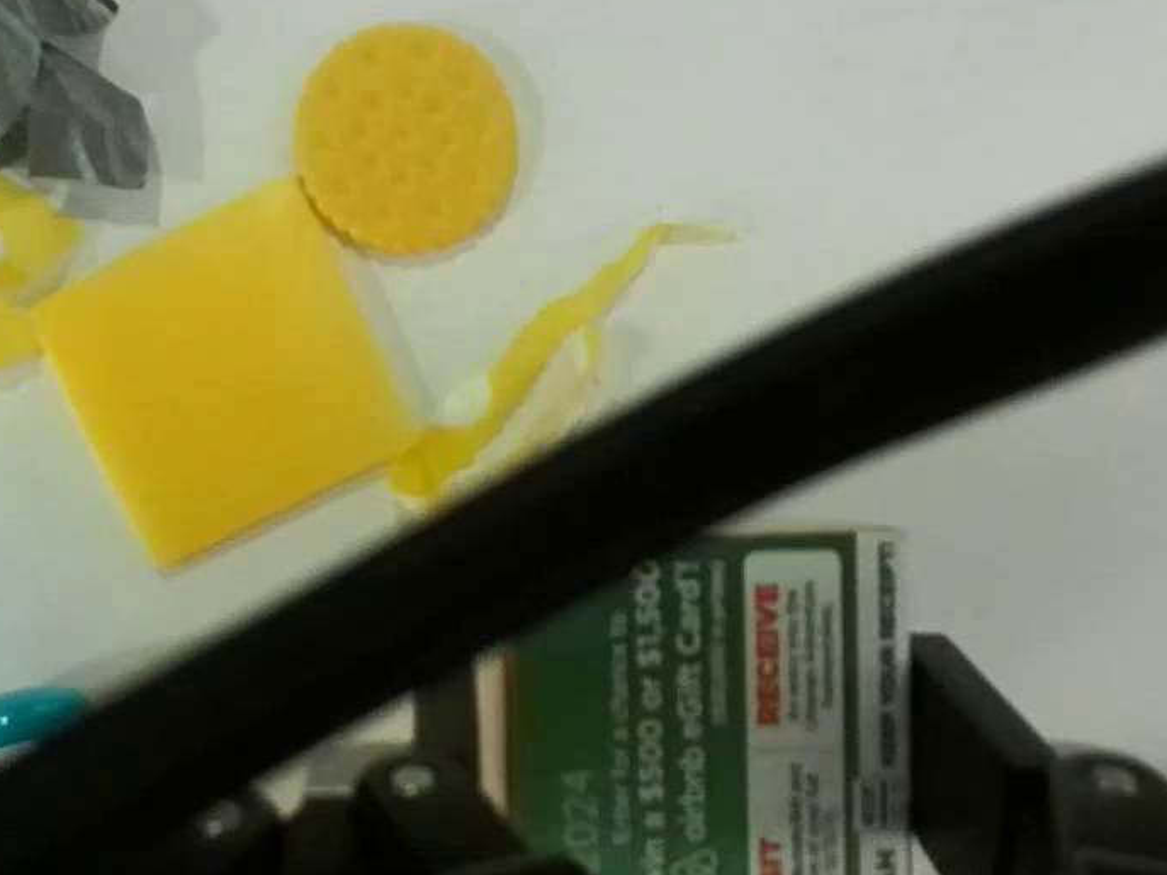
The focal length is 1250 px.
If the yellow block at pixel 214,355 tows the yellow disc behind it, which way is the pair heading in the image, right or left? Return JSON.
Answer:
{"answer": "left"}
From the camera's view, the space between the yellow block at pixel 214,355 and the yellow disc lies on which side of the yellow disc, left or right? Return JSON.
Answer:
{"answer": "left"}
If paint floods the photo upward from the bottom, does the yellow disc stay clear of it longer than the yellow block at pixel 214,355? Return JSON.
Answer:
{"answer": "yes"}
